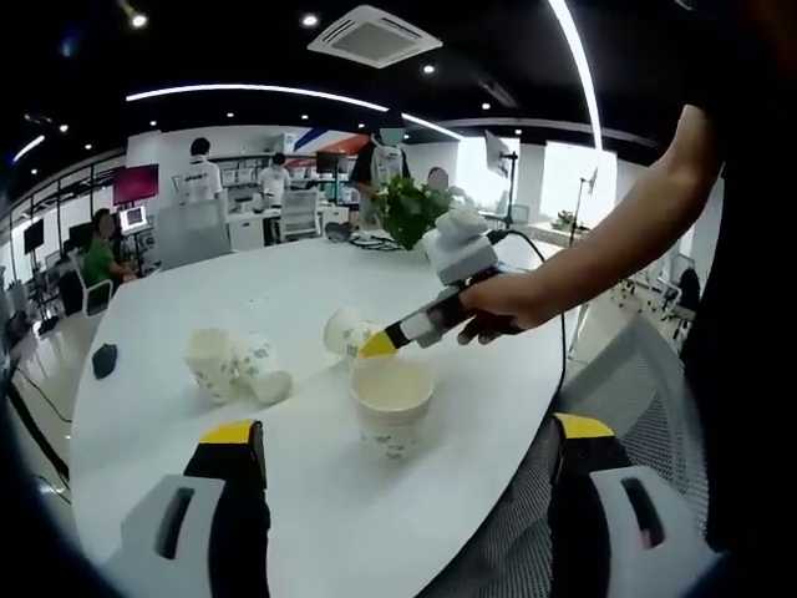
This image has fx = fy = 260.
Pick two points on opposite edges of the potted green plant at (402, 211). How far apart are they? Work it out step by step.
Physical size ≈ 21.4 cm
Endpoints: (386, 229), (427, 185)
Size in pixels = √((427 − 386)² + (229 − 185)²) = 60 px
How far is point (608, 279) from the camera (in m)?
0.20
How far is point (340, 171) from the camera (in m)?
4.01
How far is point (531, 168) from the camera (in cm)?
477.3
